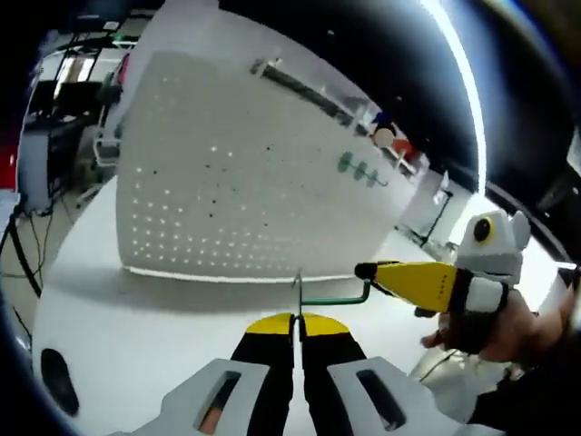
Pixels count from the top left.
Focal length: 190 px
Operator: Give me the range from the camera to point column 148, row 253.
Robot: The depth is 270 mm.
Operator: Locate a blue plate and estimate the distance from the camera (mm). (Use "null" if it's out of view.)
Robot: null
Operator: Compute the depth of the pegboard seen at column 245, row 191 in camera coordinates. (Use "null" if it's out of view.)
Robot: It's 297 mm away.
